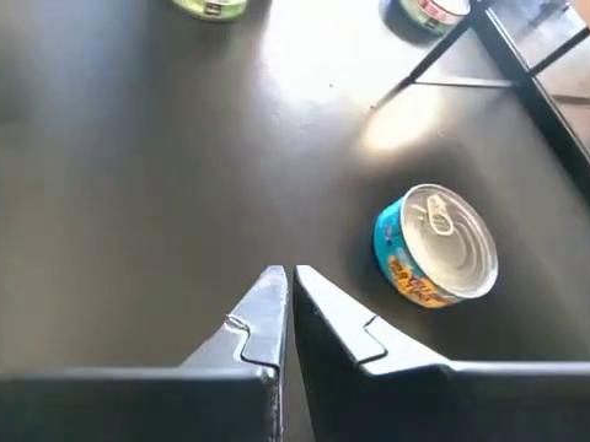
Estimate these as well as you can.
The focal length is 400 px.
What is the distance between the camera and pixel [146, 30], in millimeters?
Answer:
289mm
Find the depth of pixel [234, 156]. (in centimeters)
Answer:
27.3cm
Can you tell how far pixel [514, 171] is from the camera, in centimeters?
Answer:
44.3cm
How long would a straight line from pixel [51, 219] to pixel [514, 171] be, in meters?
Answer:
0.437m
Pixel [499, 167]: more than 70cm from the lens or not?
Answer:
no
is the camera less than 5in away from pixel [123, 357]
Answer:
no
